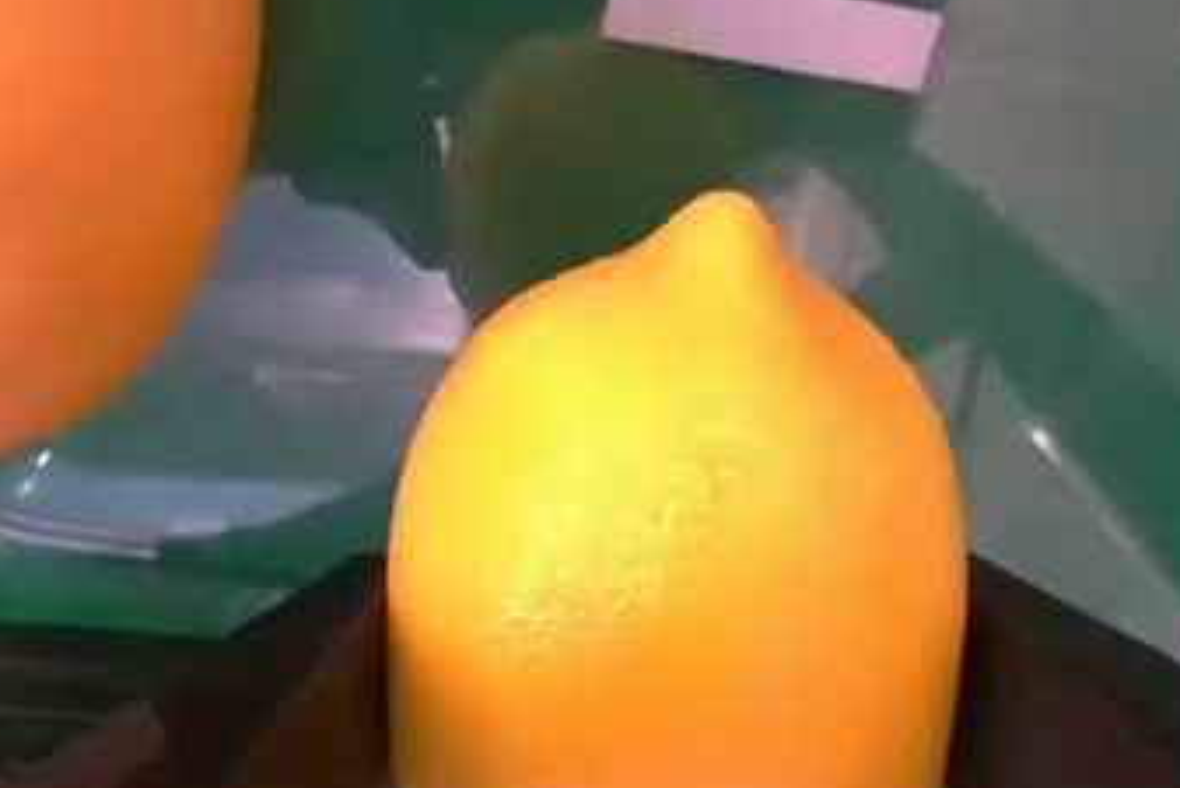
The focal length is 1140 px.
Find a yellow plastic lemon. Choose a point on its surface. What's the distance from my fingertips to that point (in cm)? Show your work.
Where the fingertips would meet: at (670, 615), depth: about 11.0 cm
Yellow plastic lemon: at (677, 583), depth: about 7.8 cm
Ahead = object depth - fingertip depth = 7.8 - 11.0 = -3.2 cm
Right of the fingertips: about -0.2 cm
Down from the fingertips: about -0.8 cm
Distance = sqrt(ahead^2 + right^2 + down^2) = sqrt((-3.2)^2 + (-0.2)^2 + (-0.8)^2) = 3.3 cm
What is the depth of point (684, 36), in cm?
12.3
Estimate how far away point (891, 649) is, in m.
0.08
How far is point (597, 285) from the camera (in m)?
0.09
